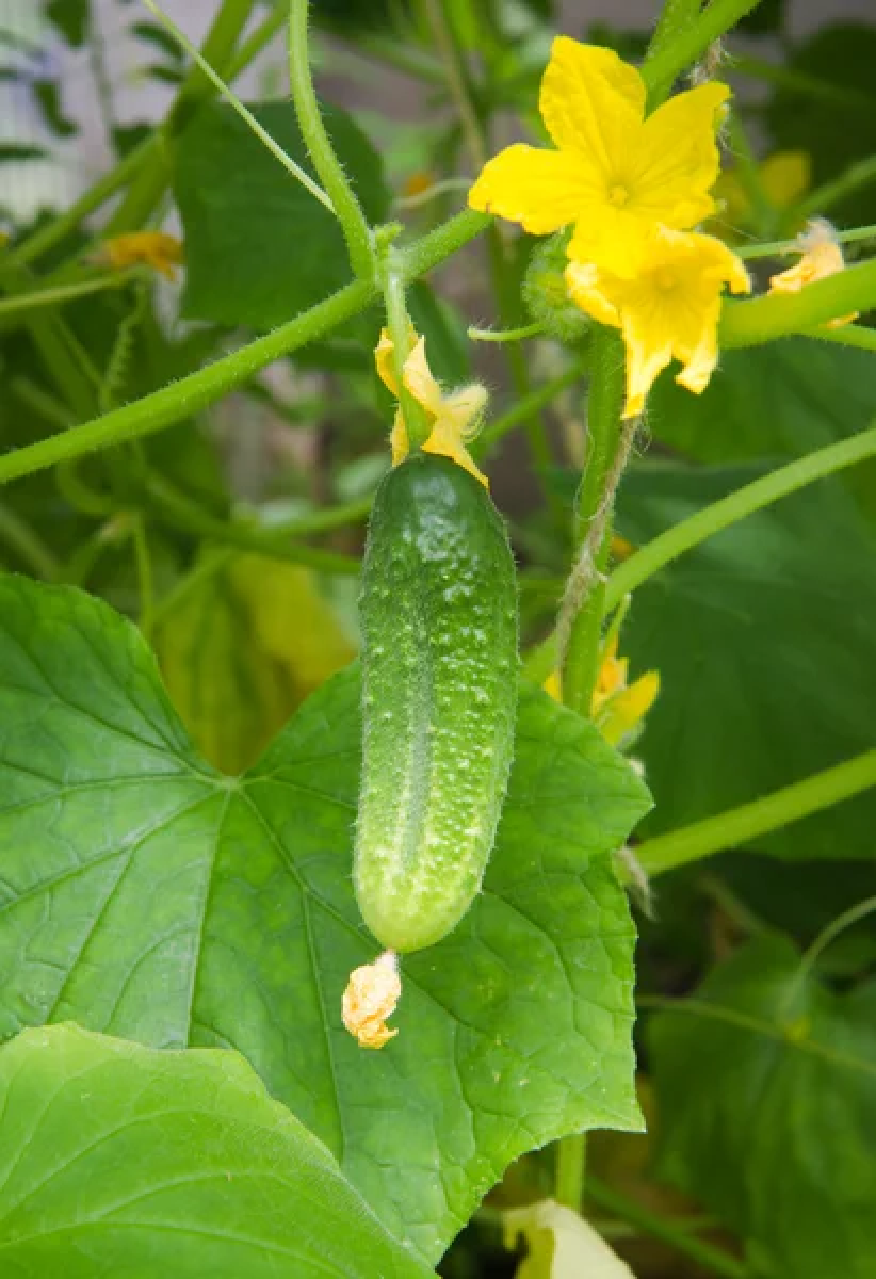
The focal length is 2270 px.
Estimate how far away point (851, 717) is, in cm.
67.7
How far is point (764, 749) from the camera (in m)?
0.669
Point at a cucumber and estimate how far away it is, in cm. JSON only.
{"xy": [431, 700], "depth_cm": 44.2}
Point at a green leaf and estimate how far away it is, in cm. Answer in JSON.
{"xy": [263, 216], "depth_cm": 63.2}
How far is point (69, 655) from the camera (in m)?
0.520
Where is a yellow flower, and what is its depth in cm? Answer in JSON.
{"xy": [608, 158], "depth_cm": 44.9}
